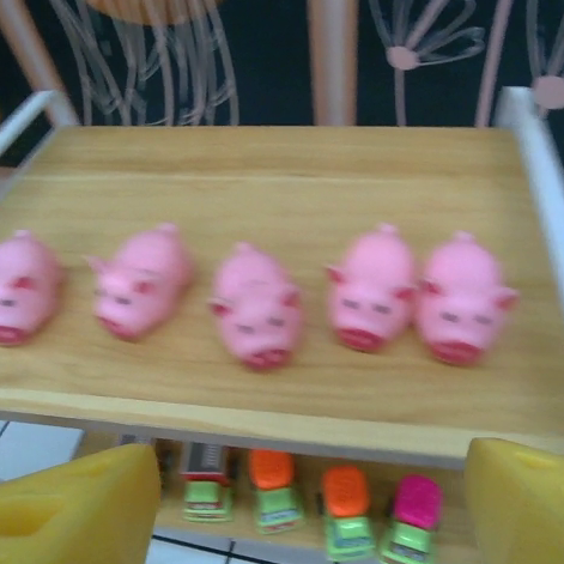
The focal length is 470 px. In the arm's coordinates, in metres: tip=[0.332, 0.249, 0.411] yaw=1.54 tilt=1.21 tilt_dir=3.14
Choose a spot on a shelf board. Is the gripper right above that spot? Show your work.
Shelf board: pixel (458, 551)
Where the gripper would land: (325, 553)
Offset right in the picture ≈ 0.073 m
Offset up in the picture ≈ 0.039 m
Picture right, in the arm's axes = (cos(yaw), sin(yaw)) = (cos(1.54), sin(1.54)) = (0.031, 1.000)
Picture up, in the arm's axes = (-sin(yaw), cos(yaw)) = (-1.000, 0.031)
Move = offset right × picture right + offset up × picture up = 0.073 × (0.031, 1.000) + 0.039 × (-1.000, 0.031) = (-0.037, 0.074) m
Goal = tip + move = (0.332, 0.249) + (-0.037, 0.074) = (0.295, 0.323) m
Length of the move = √((-0.037)² + 0.074²) = 0.083 m
Lined up (within 0.02 m)? 0.083 ≥ 0.02, so no
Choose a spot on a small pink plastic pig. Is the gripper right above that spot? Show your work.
Small pink plastic pig: pixel (13, 293)
Where the gripper would land: (325, 553)
Offset right in the picture ≈ -0.120 m
Offset up in the picture ≈ 0.089 m
Picture right, in the arm's axes = (cos(yaw), sin(yaw)) = (cos(1.54), sin(1.54)) = (0.031, 1.000)
Picture up, in the arm's axes = (-sin(yaw), cos(yaw)) = (-1.000, 0.031)
Move = offset right × picture right + offset up × picture up = -0.120 × (0.031, 1.000) + 0.089 × (-1.000, 0.031) = (-0.093, -0.117) m
Goal = tip + move = (0.332, 0.249) + (-0.093, -0.117) = (0.239, 0.132) m
Length of the move = √((-0.093)² + (-0.117)²) = 0.149 m
Lined up (within 0.02 m)? 0.149 ≥ 0.02, so no
